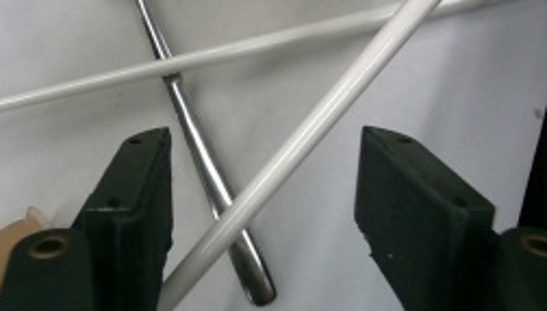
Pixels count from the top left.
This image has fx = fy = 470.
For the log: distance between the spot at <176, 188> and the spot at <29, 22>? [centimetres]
9.7 cm.
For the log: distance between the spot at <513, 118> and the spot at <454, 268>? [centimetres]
11.7 cm.
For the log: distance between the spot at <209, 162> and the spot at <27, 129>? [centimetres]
7.3 cm.
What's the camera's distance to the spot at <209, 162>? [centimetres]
16.1 cm.
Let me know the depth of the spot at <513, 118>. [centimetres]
17.0 cm.
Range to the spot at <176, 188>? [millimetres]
164 mm.
